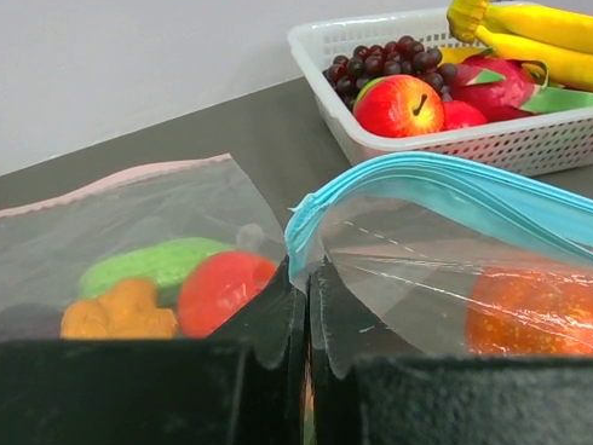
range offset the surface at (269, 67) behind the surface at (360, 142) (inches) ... 10.1
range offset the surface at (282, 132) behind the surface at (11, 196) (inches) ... 3.1
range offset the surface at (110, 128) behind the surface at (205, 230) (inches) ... 6.2
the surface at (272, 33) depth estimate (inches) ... 23.9
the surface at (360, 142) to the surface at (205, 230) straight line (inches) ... 5.9
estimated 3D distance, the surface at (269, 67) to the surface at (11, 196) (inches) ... 13.8
